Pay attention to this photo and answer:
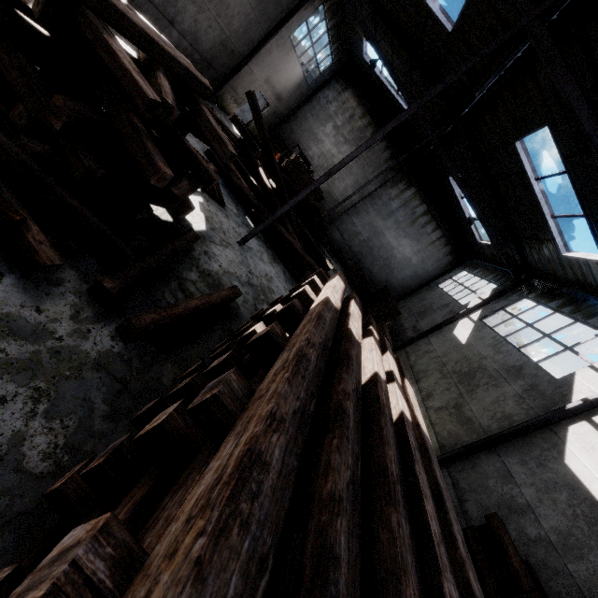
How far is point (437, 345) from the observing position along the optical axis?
546 inches

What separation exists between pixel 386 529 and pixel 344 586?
0.72m

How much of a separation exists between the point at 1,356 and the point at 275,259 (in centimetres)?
764

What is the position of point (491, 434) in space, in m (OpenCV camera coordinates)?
(5.21, 3.64, 8.07)

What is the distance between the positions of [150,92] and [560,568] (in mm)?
9380

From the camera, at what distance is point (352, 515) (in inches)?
53.6

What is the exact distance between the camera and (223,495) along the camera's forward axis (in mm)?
868

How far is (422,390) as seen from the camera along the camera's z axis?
1160cm

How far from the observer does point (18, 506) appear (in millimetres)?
1954

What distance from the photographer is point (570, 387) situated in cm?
786

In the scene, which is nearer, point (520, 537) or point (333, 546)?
point (333, 546)

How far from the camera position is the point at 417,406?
14.1 feet

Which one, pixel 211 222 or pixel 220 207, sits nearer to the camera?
pixel 211 222

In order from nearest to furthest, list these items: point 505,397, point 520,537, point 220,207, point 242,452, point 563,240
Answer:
point 242,452 < point 520,537 < point 220,207 < point 505,397 < point 563,240

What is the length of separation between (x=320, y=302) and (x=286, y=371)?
1741mm

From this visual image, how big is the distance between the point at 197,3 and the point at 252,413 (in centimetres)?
1428

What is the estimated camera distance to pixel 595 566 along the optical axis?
481 centimetres

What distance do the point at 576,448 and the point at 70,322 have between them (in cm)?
948

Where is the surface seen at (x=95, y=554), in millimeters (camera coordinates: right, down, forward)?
(-501, 630, 737)

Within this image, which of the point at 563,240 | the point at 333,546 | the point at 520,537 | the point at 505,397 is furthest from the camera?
the point at 563,240

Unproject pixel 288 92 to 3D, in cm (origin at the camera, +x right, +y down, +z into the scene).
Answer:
(-68, -1307, 1888)

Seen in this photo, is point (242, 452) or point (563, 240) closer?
point (242, 452)

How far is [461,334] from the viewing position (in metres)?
13.4
